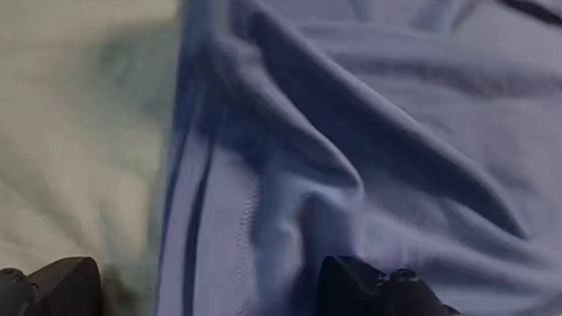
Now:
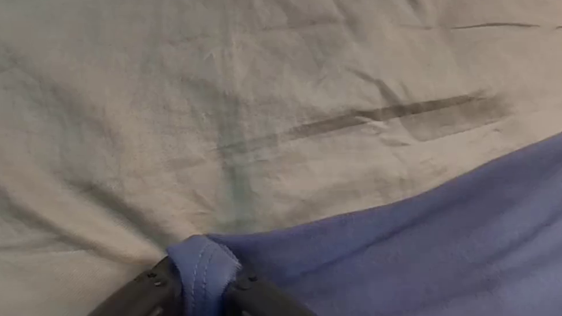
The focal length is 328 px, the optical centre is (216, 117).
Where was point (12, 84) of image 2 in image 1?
out of view
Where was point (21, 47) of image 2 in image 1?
out of view
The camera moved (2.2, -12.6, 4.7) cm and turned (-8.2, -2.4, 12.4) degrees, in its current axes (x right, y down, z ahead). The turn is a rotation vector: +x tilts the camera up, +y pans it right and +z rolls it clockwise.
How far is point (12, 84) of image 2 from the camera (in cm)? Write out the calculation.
Match in image 1: out of view, so can't triangulate
Estimated depth ≈ 13.3 cm
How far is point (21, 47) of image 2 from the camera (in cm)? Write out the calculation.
Match in image 1: out of view, so can't triangulate
Estimated depth ≈ 14.2 cm
